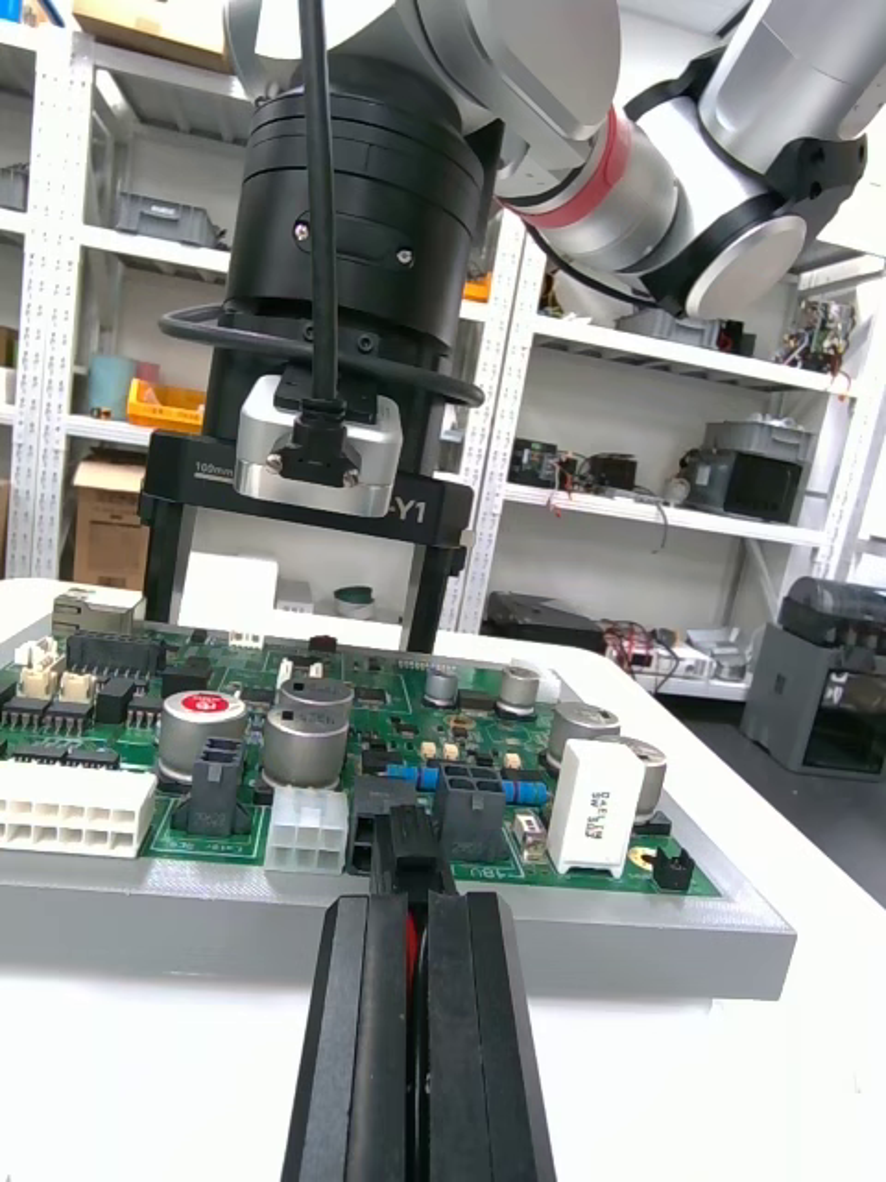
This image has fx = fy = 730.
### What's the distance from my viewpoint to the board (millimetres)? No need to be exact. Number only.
217

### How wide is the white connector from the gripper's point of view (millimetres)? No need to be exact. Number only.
15

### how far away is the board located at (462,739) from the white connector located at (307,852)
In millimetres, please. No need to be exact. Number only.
85

